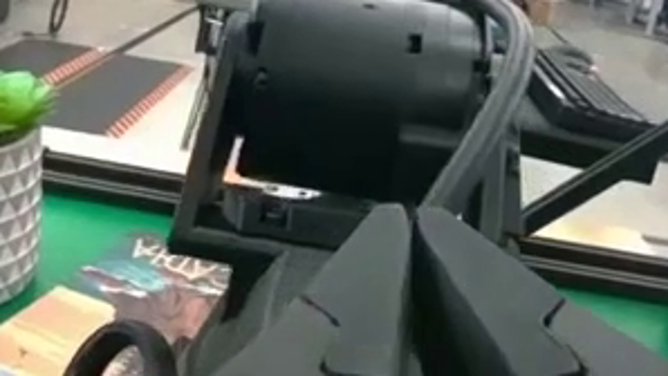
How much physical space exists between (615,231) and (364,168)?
2.951ft

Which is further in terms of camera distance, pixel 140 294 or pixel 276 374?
pixel 140 294

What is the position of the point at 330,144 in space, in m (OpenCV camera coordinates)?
(-0.001, -0.012, 0.201)

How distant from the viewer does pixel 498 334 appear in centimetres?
6.9

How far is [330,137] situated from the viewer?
20.0cm

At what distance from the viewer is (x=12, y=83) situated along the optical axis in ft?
1.943

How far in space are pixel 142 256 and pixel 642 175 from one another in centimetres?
54.9

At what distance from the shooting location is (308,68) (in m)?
0.196

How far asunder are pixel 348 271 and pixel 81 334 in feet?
1.760

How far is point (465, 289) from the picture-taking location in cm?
7.9

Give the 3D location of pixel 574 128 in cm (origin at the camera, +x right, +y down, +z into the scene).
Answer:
(46.2, -11.5, 137.8)

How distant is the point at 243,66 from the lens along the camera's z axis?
0.199 meters

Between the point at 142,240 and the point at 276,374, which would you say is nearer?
the point at 276,374

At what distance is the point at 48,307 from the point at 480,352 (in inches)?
22.63

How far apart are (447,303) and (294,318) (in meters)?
0.021

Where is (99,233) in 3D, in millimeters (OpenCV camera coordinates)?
(-243, 46, 766)

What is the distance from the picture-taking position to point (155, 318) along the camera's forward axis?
2.011 ft

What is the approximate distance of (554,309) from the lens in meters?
0.072

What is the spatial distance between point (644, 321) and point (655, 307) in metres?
0.046

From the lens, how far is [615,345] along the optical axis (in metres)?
0.066

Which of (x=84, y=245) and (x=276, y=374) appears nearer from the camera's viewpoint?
(x=276, y=374)
